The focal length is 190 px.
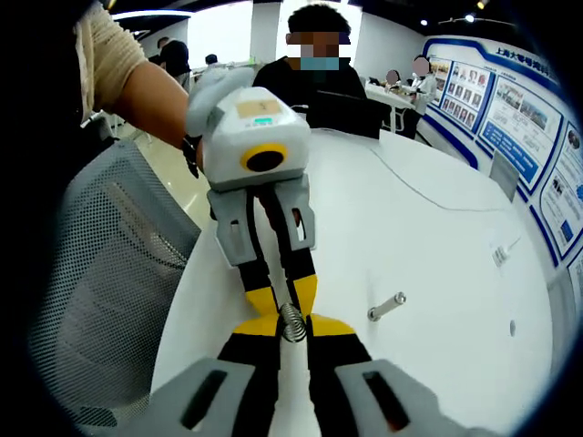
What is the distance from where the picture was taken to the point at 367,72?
9.099 ft

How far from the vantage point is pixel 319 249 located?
237 mm

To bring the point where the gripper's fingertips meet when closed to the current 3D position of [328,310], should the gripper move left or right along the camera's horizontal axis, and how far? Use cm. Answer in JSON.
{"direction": "right", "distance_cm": 3.2}

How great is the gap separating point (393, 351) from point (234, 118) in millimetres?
251

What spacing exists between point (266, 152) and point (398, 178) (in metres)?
0.37

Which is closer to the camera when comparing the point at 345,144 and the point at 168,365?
the point at 168,365

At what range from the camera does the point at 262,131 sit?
0.09 metres

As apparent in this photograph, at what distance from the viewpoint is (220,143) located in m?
0.09

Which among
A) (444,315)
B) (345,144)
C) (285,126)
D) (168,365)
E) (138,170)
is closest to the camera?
(285,126)

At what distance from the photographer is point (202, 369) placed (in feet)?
0.15

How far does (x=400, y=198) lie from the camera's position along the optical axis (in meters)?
0.33

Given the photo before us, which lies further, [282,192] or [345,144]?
[345,144]

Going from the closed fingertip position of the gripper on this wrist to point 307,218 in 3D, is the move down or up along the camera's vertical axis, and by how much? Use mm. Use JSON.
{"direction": "up", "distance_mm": 67}

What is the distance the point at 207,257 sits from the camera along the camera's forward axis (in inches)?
8.48

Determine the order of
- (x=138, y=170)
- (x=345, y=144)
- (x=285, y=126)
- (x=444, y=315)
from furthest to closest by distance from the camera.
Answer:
(x=345, y=144) → (x=444, y=315) → (x=138, y=170) → (x=285, y=126)

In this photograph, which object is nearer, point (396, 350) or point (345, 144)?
point (396, 350)

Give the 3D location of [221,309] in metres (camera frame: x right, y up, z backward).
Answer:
(-0.076, -0.089, -0.177)

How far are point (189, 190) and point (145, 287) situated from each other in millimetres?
1451

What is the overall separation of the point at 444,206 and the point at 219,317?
46.4 centimetres

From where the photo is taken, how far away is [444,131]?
2081 millimetres

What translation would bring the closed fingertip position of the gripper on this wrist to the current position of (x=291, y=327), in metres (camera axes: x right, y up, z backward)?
(-0.006, -0.002, 0.018)

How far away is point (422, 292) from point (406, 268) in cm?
4.2

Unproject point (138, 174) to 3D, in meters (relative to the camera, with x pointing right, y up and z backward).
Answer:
(-0.170, 0.056, -0.152)

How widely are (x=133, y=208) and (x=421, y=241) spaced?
407 mm

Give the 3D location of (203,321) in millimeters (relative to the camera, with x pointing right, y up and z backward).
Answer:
(-95, -100, -165)

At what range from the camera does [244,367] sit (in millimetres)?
52

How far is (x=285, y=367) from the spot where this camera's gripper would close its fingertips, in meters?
0.08
